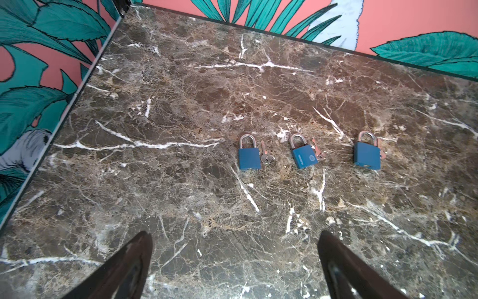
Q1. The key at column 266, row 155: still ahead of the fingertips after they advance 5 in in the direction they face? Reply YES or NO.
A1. YES

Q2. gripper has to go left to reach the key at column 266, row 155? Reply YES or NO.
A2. NO

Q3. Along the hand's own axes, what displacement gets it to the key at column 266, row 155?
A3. right 2.5 in, down 2.7 in and forward 8.2 in

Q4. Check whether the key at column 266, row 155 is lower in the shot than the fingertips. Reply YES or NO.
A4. NO

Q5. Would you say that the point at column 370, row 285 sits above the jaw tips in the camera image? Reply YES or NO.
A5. NO

